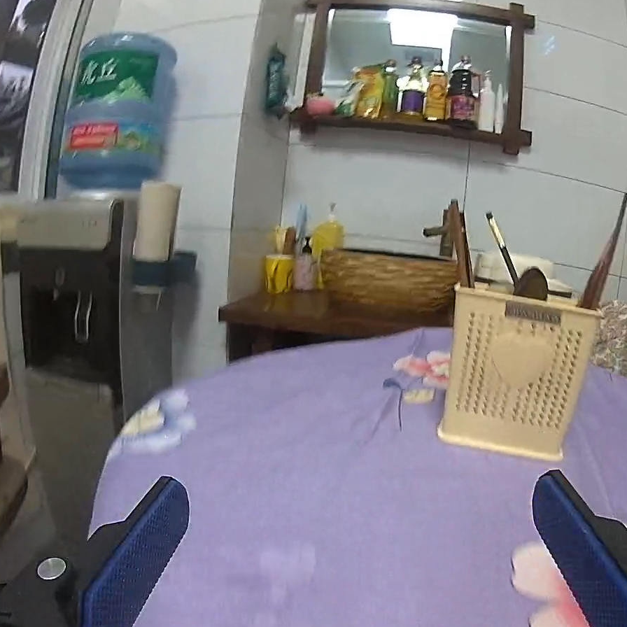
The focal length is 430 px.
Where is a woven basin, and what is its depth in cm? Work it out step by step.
Position in the image: (357, 278)
Edge pixels: (385, 306), (390, 252)
Size in the image = sqrt((390 - 385)^2 + (306 - 252)^2) = 54 px
Physical size ≈ 12.3 cm
Depth = focal length * physical size / size in the image = 430 * 12.3 / 54 = 97.9 cm
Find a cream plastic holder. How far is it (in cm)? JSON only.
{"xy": [520, 354], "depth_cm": 37.4}
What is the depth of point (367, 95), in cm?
114.3
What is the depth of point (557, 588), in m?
0.227
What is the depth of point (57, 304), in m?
0.813
